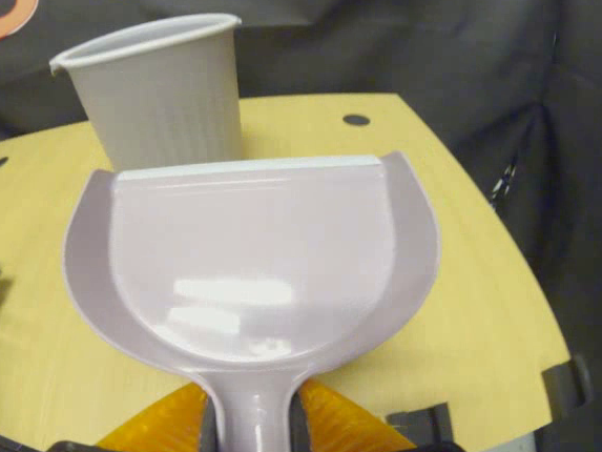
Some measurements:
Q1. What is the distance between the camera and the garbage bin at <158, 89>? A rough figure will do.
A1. 0.27 meters

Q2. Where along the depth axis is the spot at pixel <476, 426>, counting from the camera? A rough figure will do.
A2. 0.21 meters

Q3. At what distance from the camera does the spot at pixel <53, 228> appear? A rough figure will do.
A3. 0.37 meters

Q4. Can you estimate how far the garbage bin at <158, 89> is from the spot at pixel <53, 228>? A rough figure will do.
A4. 0.27 meters

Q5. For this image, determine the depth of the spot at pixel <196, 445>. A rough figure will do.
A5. 0.08 meters

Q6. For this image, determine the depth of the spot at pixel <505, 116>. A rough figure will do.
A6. 0.74 meters

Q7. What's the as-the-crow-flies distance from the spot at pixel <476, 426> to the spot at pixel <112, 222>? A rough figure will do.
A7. 0.32 meters

